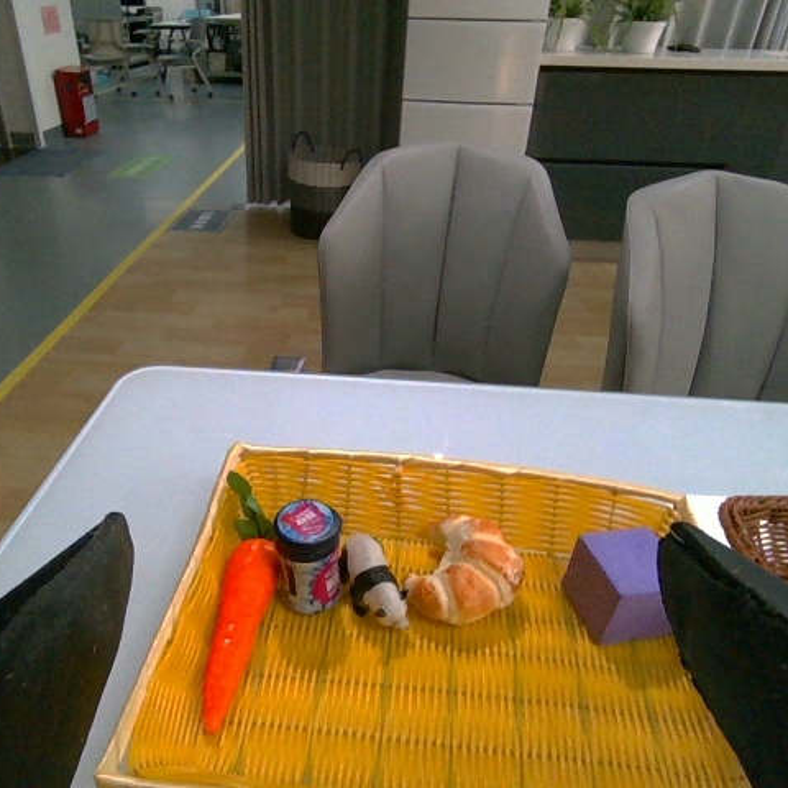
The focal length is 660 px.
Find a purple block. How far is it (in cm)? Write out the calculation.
Location: (616, 583)
Opposite edges: (606, 530), (621, 642)
Size in pixels = √((621 − 606)² + (642 − 530)²) = 113 px
Physical size ≈ 8.0 cm
Depth = focal length × physical size ÷ size in pixels = 660 × 8.0 ÷ 113 = 46.7 cm
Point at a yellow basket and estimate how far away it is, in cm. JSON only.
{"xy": [462, 705], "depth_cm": 43.7}
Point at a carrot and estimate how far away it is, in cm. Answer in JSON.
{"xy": [238, 634], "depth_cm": 45.1}
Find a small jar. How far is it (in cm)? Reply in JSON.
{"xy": [309, 555], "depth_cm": 45.5}
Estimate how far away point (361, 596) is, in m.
0.479
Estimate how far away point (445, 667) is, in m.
0.462
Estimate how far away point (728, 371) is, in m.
1.033
